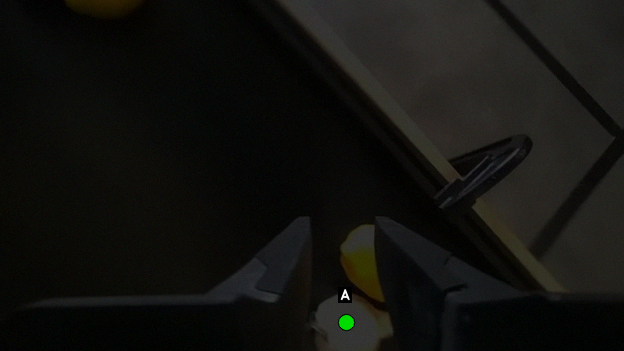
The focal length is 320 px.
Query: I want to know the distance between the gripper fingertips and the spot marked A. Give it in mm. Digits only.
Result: 119
